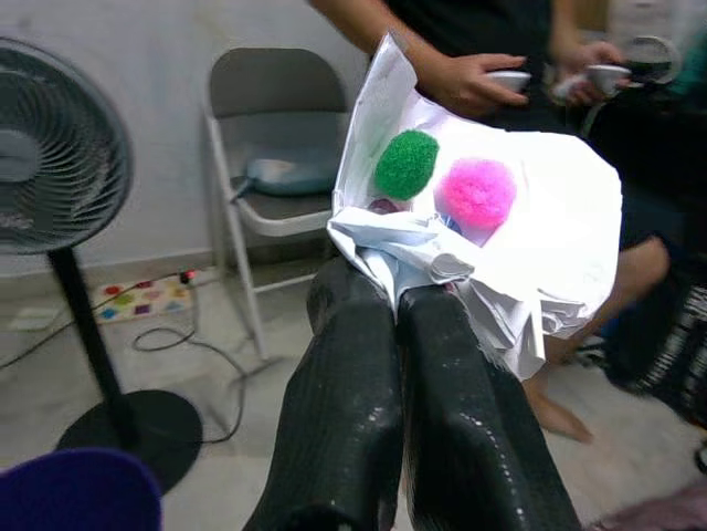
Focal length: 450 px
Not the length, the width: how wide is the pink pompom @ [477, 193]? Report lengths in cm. 1.9 centimetres.
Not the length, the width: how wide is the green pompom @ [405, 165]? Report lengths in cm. 1.3 centimetres.
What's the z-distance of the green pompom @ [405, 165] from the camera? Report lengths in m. 0.106 metres.
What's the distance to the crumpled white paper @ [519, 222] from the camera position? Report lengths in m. 0.116 metres.
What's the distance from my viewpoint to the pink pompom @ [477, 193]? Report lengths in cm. 11.0 centimetres.
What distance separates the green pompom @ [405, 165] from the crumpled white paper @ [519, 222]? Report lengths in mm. 35 millimetres.
